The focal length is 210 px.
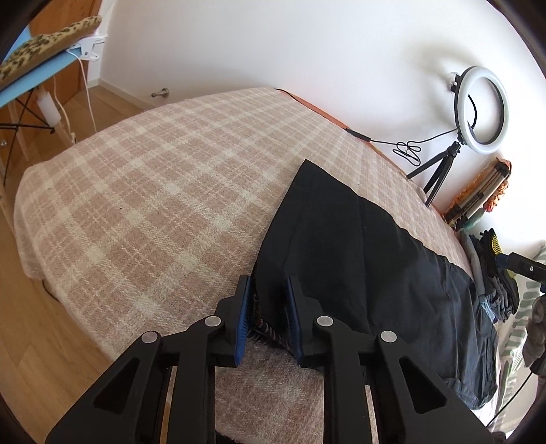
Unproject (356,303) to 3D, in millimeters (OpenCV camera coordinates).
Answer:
(67, 59, 144)

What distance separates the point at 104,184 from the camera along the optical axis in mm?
124

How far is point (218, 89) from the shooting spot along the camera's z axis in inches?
23.52

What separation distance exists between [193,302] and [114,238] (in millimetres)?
66

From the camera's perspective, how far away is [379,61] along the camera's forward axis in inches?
14.27

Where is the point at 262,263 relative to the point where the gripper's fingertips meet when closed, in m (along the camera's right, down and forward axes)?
(-0.004, -0.011, 0.003)

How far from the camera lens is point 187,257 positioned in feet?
0.401

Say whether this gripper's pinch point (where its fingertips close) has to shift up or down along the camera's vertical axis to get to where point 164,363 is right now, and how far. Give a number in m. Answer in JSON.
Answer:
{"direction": "down", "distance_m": 0.017}

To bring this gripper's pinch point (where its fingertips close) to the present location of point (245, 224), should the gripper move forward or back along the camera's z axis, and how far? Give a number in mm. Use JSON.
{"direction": "forward", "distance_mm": 25}

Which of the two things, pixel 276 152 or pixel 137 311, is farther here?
pixel 276 152

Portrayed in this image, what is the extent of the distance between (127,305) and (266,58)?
2.199ft

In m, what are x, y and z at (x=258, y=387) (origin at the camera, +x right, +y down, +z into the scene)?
(-0.006, 0.088, 0.090)

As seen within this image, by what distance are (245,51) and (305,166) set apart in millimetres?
545

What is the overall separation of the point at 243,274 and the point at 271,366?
0.057 m

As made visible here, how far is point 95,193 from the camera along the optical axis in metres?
0.116

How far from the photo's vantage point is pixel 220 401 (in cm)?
7.8

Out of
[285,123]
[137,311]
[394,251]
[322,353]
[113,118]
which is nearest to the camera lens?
[322,353]

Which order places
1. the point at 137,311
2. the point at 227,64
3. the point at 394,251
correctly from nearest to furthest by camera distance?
the point at 137,311 → the point at 394,251 → the point at 227,64

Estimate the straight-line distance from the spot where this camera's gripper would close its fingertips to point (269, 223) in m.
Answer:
0.051

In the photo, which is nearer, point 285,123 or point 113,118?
point 285,123

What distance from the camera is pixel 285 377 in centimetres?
9.9

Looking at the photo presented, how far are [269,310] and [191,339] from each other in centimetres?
5.7

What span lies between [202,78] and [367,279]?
30.77 inches

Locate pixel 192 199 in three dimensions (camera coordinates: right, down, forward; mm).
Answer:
(-58, -20, 149)

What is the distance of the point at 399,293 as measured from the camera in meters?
0.169

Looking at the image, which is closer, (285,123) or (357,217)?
(357,217)

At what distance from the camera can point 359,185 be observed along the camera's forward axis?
27.9 cm
